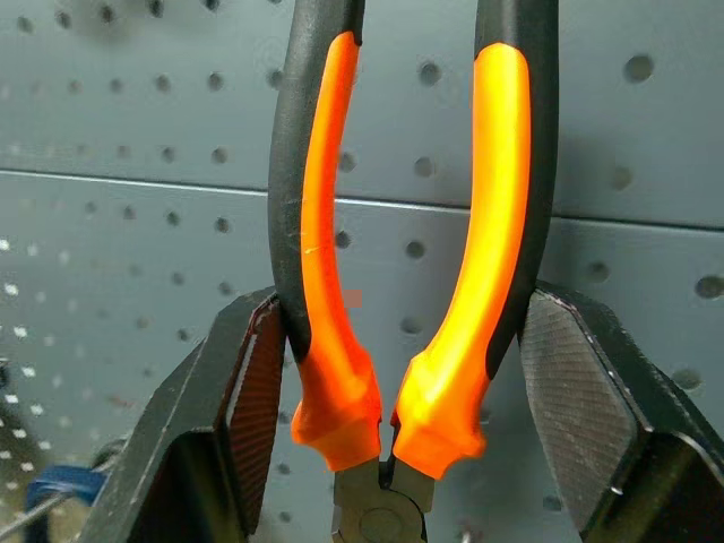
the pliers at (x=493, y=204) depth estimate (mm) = 77
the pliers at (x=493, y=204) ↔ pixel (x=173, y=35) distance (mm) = 142
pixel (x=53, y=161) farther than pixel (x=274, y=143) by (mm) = 123
